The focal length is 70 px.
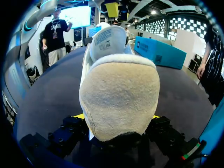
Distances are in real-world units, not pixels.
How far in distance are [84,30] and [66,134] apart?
4757 millimetres

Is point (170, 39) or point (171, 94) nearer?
point (171, 94)

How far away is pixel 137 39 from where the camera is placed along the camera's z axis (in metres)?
0.53

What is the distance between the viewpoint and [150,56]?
14.32 inches

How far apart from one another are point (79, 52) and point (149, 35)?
6.04 metres

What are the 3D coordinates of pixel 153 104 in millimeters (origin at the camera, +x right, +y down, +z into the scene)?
(34, 17, 60)

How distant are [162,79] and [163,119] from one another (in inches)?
9.28

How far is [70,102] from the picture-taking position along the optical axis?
0.504 ft

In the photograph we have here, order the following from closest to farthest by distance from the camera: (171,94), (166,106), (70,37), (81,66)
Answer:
1. (166,106)
2. (171,94)
3. (81,66)
4. (70,37)

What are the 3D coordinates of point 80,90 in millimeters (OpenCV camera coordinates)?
(-33, 4, 62)

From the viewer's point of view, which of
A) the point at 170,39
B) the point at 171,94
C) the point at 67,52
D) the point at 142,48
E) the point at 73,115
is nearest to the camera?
the point at 73,115

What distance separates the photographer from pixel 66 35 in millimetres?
2469

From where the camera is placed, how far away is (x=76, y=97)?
166 mm

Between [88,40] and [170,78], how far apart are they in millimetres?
2825

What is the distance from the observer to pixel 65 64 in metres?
0.33

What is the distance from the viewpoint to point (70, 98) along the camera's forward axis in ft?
0.53

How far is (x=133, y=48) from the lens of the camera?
691 millimetres

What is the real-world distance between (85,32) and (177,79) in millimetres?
4720

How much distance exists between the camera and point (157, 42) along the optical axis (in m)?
0.28

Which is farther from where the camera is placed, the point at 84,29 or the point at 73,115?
the point at 84,29

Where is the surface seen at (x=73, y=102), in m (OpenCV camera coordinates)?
(-0.107, 0.040, 0.154)

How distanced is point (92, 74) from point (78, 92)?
0.507 feet

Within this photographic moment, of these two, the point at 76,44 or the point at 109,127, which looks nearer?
the point at 109,127
